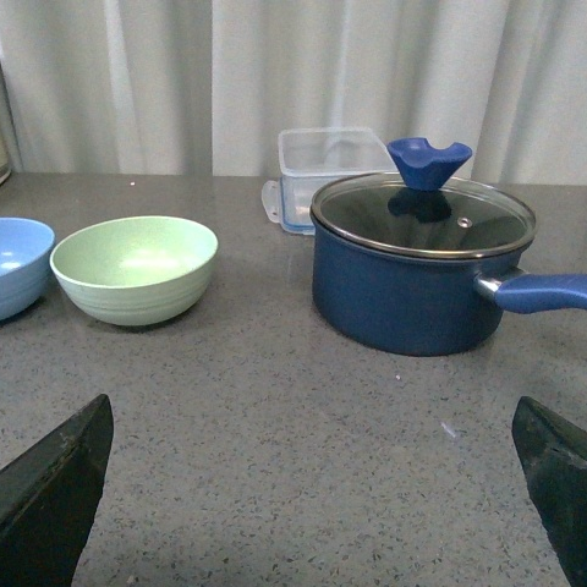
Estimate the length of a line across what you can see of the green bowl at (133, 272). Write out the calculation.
Actual size ≈ 12.4 cm
Opposite edges: (53, 270), (212, 270)
Apparent size = 212 − 53 = 159 px
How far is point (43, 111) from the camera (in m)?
0.72
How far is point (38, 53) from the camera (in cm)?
67.6
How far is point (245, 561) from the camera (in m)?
0.23
